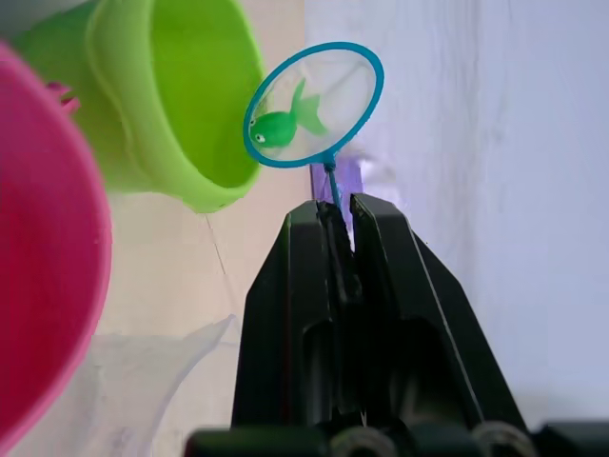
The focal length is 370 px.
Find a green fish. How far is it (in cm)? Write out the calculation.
Position in the image: (273, 129)
Edge pixels: (263, 147), (319, 102)
Size in pixels = √((319 − 263)² + (147 − 102)²) = 72 px
Physical size ≈ 3.6 cm
Distance from the camera = focal length × physical size / size in pixels = 370 × 3.6 / 72 = 18.5 cm
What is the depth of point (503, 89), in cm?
56.3
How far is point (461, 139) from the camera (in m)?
0.62
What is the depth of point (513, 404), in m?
0.06
